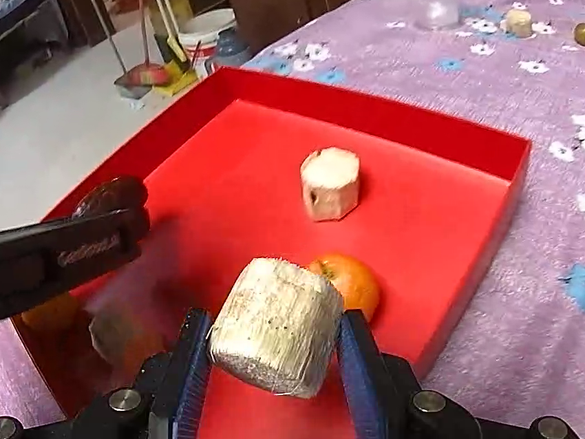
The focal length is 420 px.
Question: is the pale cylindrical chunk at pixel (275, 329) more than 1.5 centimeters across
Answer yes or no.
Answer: yes

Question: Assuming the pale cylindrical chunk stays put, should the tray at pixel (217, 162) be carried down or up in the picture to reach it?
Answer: down

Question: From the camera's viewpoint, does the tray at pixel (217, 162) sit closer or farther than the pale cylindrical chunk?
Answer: farther

